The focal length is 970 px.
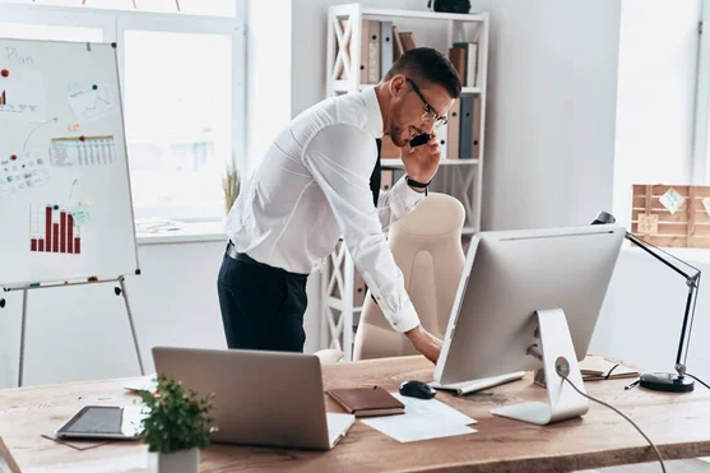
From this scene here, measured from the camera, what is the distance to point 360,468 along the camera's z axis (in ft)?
5.76

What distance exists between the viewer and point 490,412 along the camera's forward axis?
2.13m

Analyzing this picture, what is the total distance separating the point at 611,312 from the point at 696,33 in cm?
122

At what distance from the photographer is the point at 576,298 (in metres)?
2.17

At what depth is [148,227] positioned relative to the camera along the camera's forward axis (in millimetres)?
4478

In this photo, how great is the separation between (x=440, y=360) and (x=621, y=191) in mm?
2324

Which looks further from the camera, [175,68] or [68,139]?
[175,68]

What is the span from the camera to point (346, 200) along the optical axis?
2421mm

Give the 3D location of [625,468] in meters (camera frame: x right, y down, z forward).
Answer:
(1.04, 0.90, 3.78)

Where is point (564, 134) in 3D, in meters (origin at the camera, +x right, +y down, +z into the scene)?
(0.92, -0.45, 4.30)

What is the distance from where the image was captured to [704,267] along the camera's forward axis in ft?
12.4

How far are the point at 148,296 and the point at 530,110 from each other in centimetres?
194

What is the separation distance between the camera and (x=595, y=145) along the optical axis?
4147mm

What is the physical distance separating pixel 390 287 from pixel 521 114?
2.40 metres

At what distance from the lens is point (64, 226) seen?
3.65 metres

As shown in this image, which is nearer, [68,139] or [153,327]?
[68,139]

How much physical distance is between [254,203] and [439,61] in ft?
2.08

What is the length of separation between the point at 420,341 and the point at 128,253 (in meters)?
1.81

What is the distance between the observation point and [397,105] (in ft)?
8.44

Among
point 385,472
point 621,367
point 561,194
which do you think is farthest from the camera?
point 561,194

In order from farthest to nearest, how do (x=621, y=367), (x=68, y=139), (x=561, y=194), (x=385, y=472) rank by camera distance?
(x=561, y=194)
(x=68, y=139)
(x=621, y=367)
(x=385, y=472)

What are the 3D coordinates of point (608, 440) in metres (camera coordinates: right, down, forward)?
(0.51, 0.41, 1.98)

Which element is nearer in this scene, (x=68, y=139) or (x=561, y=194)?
(x=68, y=139)
